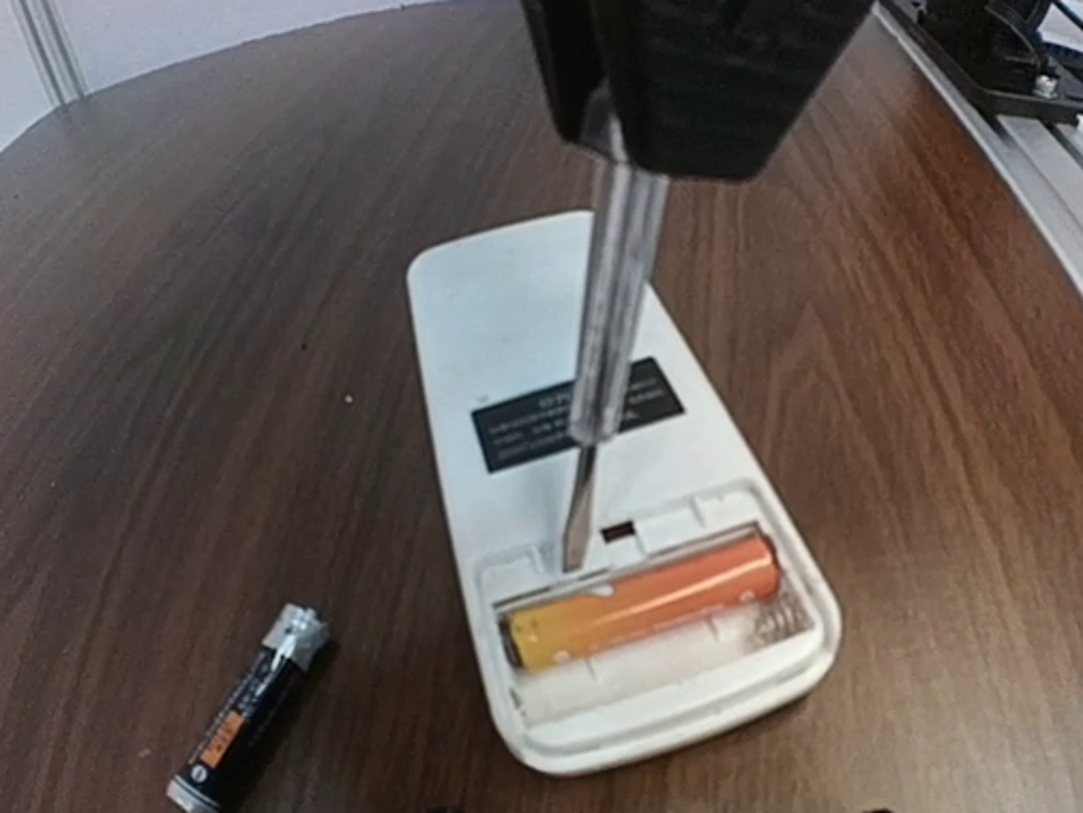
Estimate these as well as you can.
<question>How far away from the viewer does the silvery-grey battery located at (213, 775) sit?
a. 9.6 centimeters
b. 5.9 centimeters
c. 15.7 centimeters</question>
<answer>a. 9.6 centimeters</answer>
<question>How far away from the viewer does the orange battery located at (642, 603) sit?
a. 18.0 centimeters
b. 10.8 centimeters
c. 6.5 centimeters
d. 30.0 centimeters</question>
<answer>b. 10.8 centimeters</answer>
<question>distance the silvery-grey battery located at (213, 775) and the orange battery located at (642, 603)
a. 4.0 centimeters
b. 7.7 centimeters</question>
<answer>b. 7.7 centimeters</answer>
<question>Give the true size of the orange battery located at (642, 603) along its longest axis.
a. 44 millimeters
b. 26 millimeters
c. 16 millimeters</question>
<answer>a. 44 millimeters</answer>
